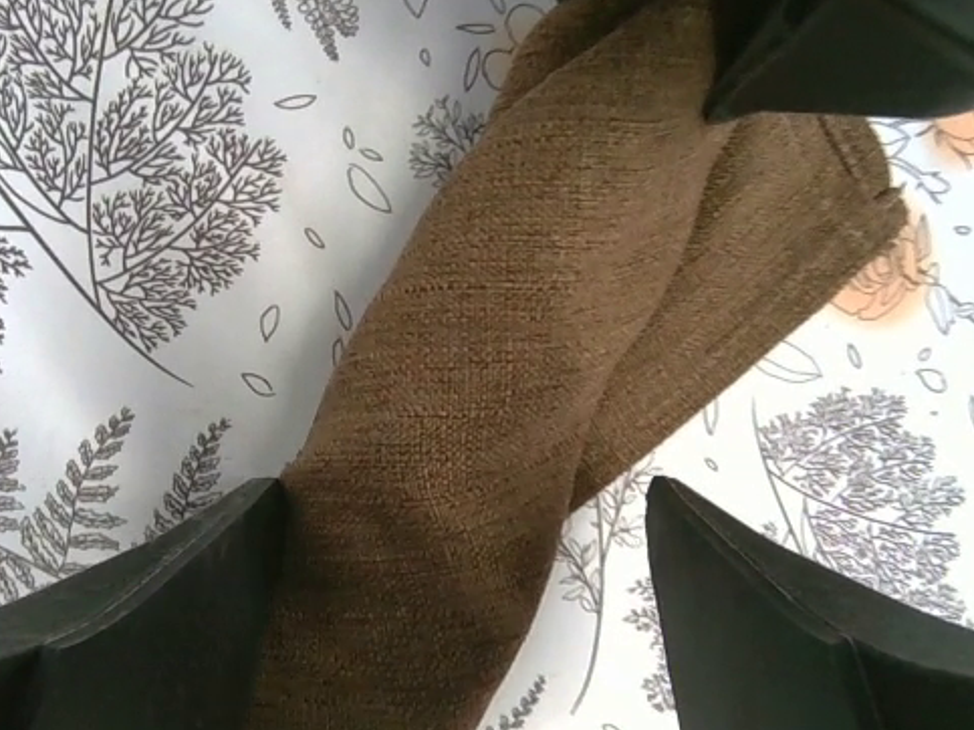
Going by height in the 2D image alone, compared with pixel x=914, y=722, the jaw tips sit higher.
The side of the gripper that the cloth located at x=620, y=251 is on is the right.
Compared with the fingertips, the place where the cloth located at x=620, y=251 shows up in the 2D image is higher.
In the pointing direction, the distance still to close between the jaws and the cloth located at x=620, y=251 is 2.2cm.
